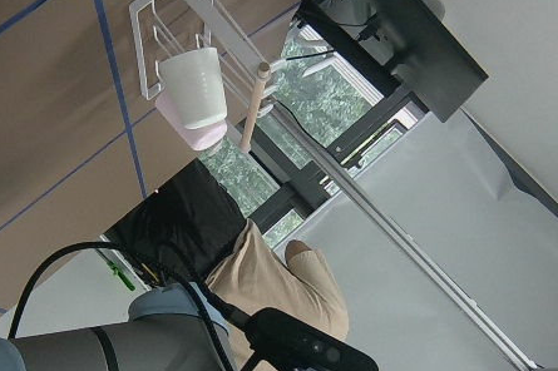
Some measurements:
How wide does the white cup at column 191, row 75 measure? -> 6.3 cm
